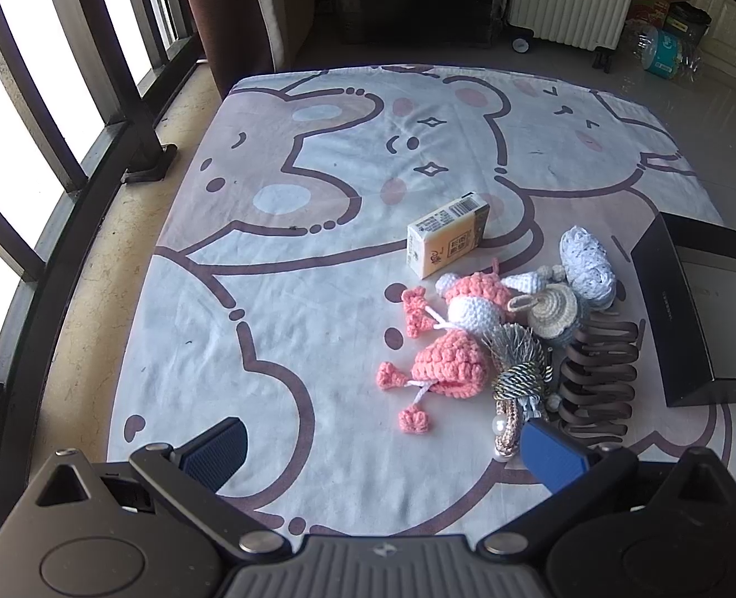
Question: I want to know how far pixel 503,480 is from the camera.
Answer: It's roughly 272 mm from the lens.

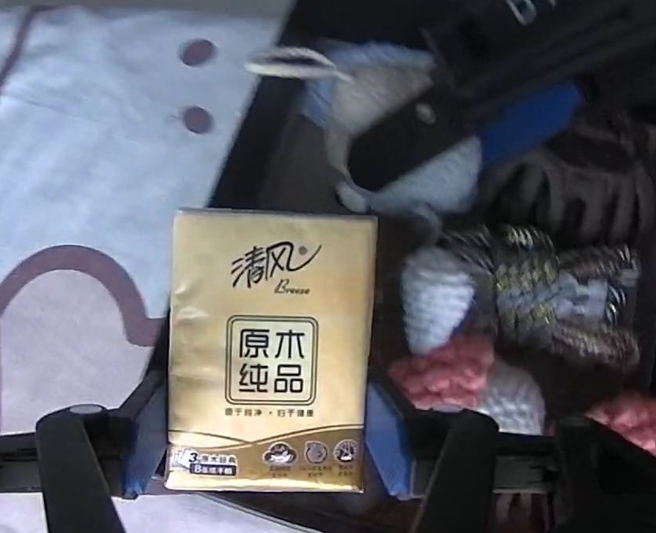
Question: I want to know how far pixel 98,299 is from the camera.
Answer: It's roughly 241 mm from the lens.

